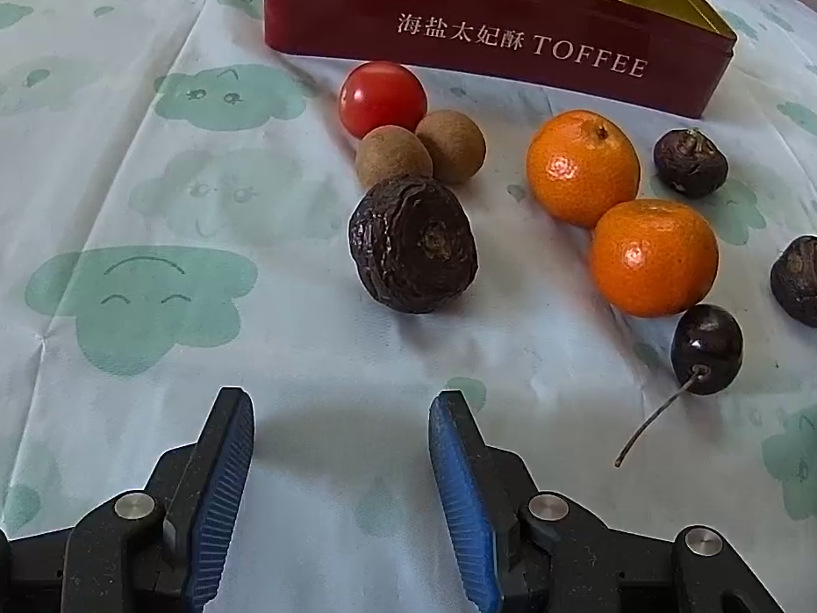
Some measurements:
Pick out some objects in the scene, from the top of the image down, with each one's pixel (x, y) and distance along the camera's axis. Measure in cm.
red cherry tomato: [374, 95]; 17.6 cm
brown longan: [455, 146]; 17.1 cm
brown longan: [387, 151]; 16.4 cm
dark dried fruit: [687, 161]; 18.7 cm
dark dried fruit: [412, 248]; 13.7 cm
dark dried fruit: [707, 342]; 12.8 cm

